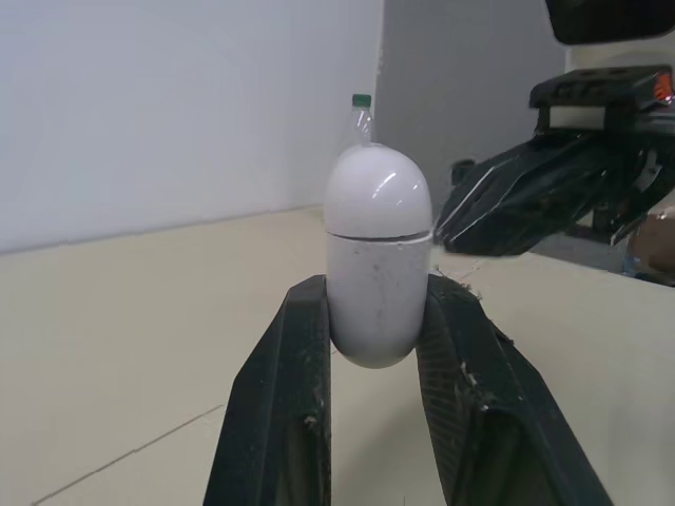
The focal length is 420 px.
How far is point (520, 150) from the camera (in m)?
0.14
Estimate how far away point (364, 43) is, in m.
0.82
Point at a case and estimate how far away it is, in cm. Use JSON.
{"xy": [375, 258], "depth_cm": 7.6}
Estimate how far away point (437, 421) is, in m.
0.07
